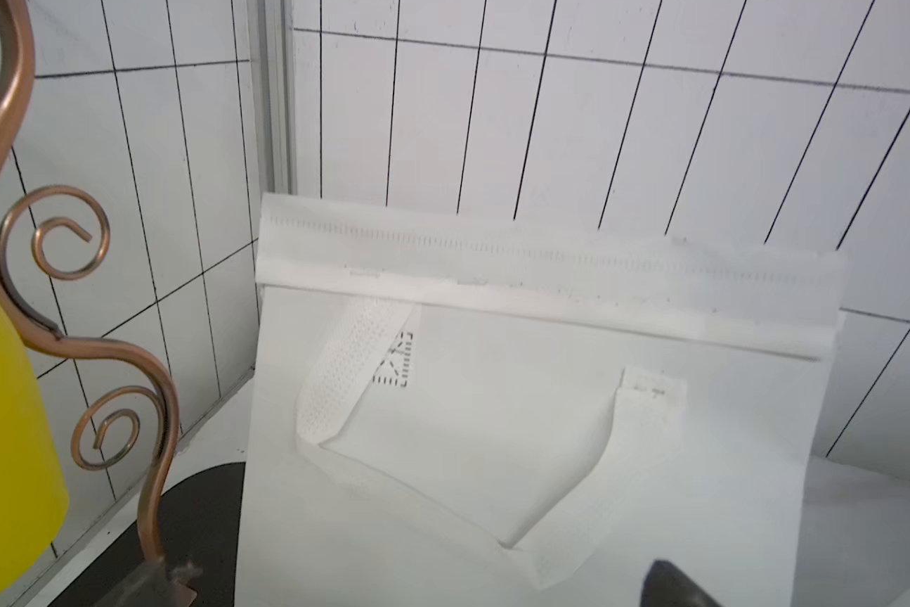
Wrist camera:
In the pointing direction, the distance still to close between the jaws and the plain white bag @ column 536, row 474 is 8 centimetres.
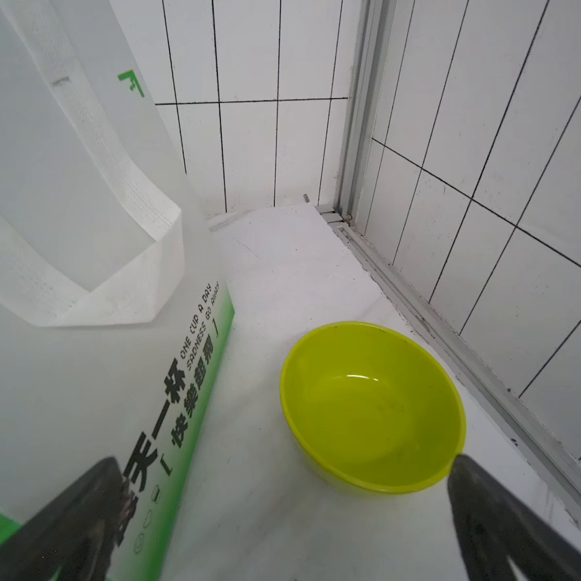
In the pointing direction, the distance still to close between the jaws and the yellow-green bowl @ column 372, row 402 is 12 centimetres.
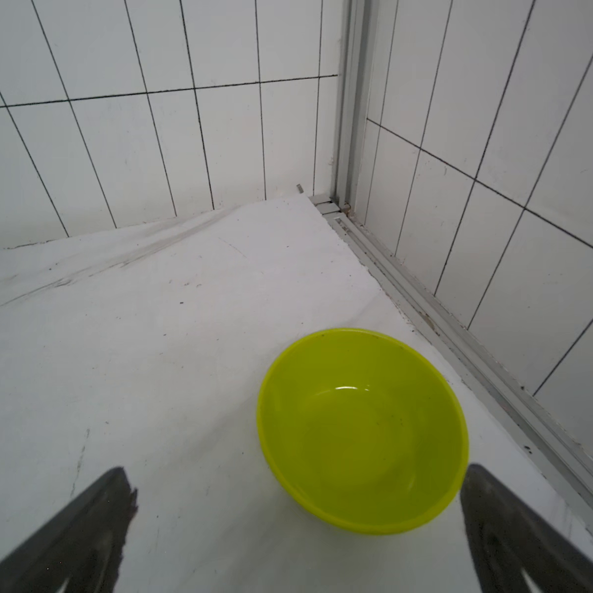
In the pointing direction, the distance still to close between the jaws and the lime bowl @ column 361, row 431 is 10 centimetres.
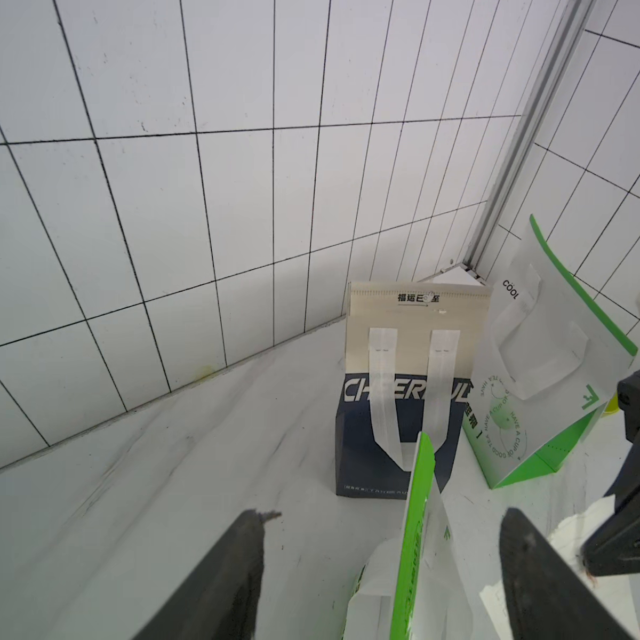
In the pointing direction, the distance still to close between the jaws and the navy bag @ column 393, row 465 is 21 centimetres.
